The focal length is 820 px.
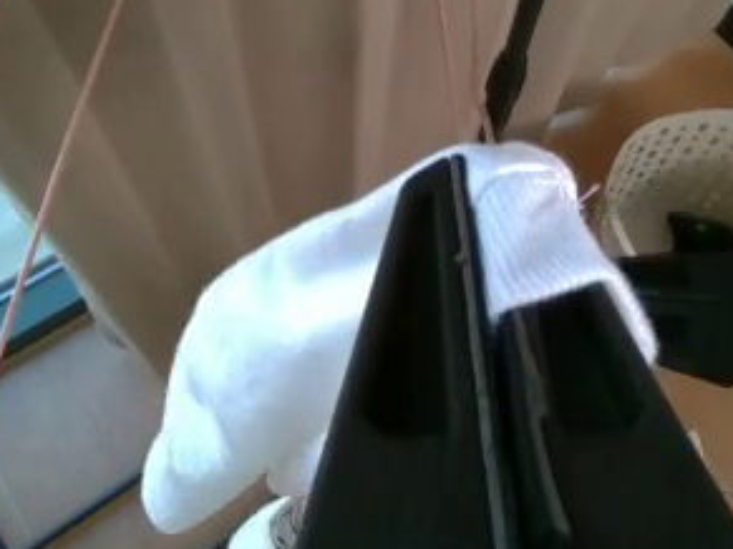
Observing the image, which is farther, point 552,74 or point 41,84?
point 552,74

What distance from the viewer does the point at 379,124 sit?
1.27 m

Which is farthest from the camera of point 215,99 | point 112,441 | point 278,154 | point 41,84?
point 112,441

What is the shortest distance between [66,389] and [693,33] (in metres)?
1.42

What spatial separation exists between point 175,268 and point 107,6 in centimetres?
52.1

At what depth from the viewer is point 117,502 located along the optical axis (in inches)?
51.48

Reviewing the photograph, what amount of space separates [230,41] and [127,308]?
0.42 m

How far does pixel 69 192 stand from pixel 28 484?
0.65 m

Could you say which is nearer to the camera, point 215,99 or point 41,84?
point 41,84

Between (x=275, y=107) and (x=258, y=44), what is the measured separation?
5.79 inches

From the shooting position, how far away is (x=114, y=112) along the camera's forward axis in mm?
826

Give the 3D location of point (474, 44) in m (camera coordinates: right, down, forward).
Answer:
(0.149, -0.316, 1.097)

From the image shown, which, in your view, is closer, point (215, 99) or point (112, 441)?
point (215, 99)

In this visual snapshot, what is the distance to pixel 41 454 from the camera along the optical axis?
1324 mm

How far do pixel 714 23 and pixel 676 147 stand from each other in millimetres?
525

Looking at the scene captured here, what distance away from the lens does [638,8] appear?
4.496 feet

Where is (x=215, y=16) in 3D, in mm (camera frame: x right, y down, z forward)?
(-142, -245, 771)

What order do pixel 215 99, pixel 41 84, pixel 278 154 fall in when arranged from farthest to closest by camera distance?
pixel 278 154
pixel 215 99
pixel 41 84

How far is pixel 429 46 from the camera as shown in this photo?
109.8cm

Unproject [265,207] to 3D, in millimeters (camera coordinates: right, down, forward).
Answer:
(-141, -98, 1183)

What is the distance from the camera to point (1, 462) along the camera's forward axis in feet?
4.32

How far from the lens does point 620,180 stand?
4.583 ft

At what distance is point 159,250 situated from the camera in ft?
3.60
